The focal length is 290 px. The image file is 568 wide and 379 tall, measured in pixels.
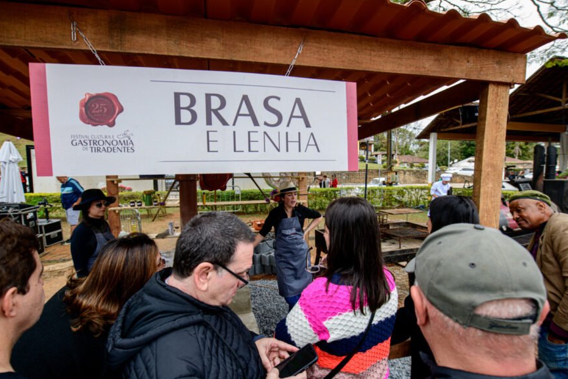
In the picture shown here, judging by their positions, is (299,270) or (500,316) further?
(299,270)

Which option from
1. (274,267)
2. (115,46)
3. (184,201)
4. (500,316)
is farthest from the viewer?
(274,267)

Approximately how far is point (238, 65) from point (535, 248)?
9.88 feet

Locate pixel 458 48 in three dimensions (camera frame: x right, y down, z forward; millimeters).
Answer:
(1338, -1076, 2214)

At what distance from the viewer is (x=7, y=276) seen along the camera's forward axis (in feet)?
2.80

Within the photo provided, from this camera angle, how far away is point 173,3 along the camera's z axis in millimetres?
1656

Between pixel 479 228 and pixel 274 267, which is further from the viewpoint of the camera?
pixel 274 267

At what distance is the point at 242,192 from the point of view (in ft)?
48.3

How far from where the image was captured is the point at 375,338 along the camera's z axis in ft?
4.46

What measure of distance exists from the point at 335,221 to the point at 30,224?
31.2 feet

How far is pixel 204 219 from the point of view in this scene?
47.8 inches

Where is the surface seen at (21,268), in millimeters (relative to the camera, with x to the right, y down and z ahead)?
(-840, 255, 898)

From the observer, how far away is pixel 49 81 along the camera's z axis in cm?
162

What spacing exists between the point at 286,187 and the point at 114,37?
2.46 m

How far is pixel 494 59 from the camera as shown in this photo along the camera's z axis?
2272mm

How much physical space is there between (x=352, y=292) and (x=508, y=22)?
6.89 feet

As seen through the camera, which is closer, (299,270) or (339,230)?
(339,230)

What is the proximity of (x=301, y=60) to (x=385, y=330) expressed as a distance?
5.65 ft

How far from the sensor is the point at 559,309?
1795mm

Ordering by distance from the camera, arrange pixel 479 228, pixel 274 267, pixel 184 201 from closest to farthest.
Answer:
1. pixel 479 228
2. pixel 184 201
3. pixel 274 267

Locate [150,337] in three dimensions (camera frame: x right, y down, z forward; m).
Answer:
(-0.44, 0.49, 0.93)

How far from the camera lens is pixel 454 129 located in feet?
37.3

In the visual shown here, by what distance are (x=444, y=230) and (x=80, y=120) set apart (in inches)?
75.9
